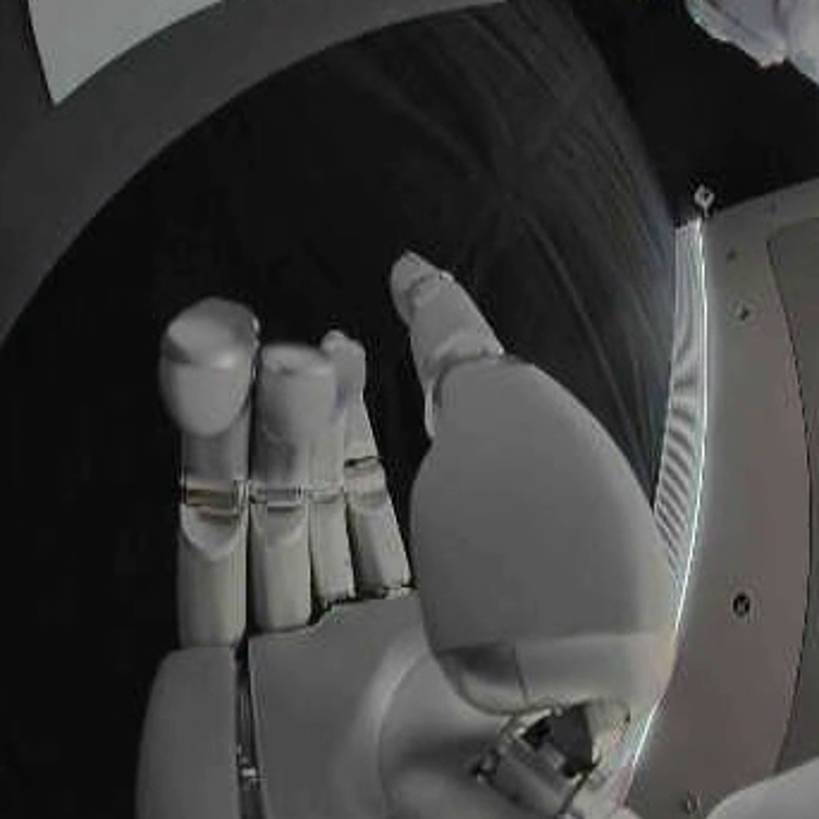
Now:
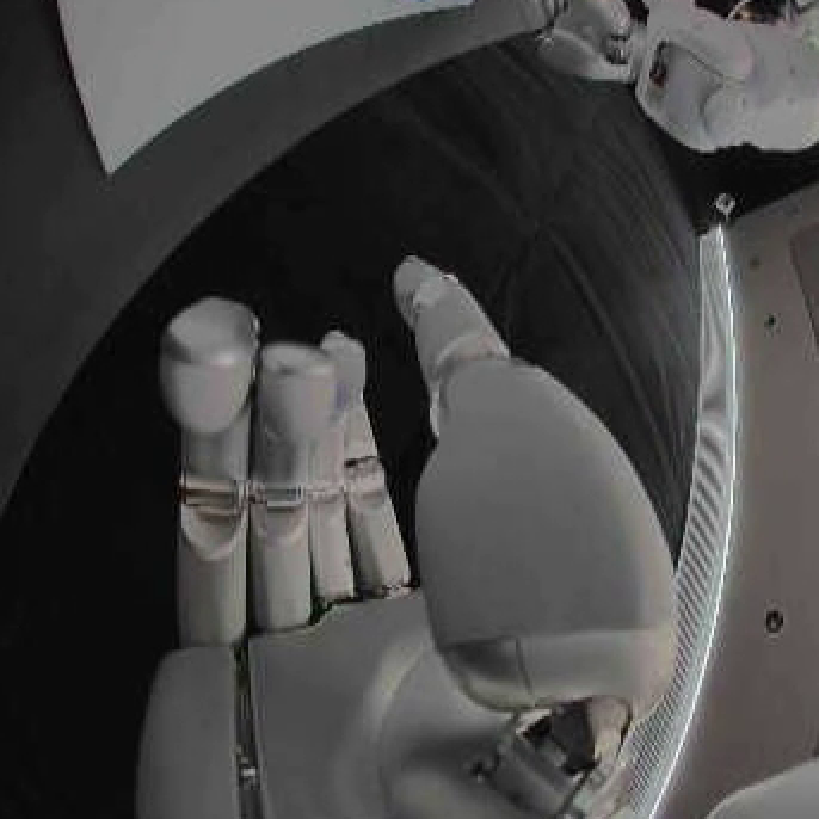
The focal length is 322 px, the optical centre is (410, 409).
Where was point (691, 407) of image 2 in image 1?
[662, 392]
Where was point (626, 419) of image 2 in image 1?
[596, 398]
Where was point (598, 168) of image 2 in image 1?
[575, 149]
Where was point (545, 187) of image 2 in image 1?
[520, 162]
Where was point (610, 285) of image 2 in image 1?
[582, 264]
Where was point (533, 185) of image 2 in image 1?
[507, 159]
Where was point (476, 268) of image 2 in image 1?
[444, 237]
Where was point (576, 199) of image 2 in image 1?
[551, 177]
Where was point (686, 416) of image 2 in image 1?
[657, 401]
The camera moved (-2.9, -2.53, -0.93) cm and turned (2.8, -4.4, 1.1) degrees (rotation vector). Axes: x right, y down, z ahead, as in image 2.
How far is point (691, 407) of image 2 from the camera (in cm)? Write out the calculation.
Match in image 1: (662, 392)
Lens distortion: too large to triangulate
Depth ~ 148.2 cm
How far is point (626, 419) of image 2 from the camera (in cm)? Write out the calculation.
Match in image 1: (596, 398)
Lens distortion: too large to triangulate
Depth ~ 108.6 cm
